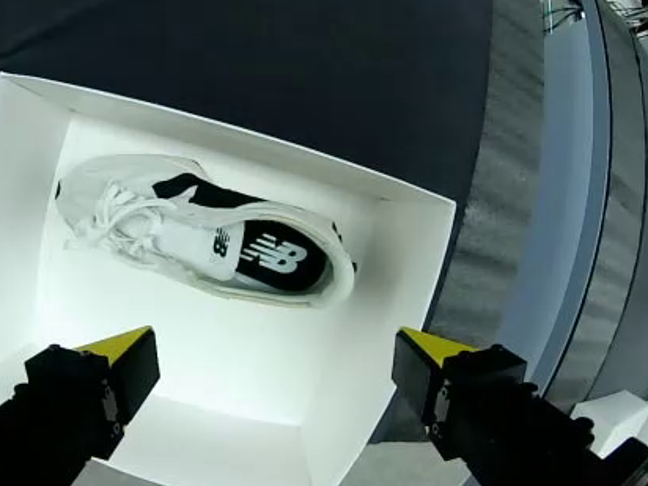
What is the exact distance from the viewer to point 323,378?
37.5 centimetres

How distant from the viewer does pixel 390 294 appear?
0.940 feet

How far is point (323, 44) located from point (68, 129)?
31.0 cm

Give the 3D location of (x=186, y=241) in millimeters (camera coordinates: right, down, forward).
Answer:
(-108, 0, 247)

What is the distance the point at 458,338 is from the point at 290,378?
0.229 meters

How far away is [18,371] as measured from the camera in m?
0.231

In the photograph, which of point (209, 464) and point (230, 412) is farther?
point (230, 412)

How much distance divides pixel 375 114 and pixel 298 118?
88 mm

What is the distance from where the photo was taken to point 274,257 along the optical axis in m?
0.304

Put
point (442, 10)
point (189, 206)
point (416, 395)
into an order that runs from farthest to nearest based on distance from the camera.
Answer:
1. point (442, 10)
2. point (189, 206)
3. point (416, 395)

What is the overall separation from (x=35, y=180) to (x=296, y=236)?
285 millimetres

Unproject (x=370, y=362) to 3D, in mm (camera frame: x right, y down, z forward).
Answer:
(43, 106, 281)

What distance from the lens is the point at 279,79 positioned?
322 millimetres

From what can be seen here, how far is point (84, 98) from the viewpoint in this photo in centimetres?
19.1

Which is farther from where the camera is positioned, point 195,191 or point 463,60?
point 463,60

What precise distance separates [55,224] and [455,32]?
56.0cm

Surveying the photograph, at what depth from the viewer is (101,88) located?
0.280 metres

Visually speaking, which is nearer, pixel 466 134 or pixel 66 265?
pixel 66 265

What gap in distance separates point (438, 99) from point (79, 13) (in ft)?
1.536

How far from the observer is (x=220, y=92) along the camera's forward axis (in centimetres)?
31.1

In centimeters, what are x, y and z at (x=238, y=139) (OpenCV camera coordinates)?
(-5.9, -7.2, 21.8)

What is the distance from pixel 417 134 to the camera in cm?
36.2

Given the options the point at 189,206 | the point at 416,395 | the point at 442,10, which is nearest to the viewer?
the point at 416,395
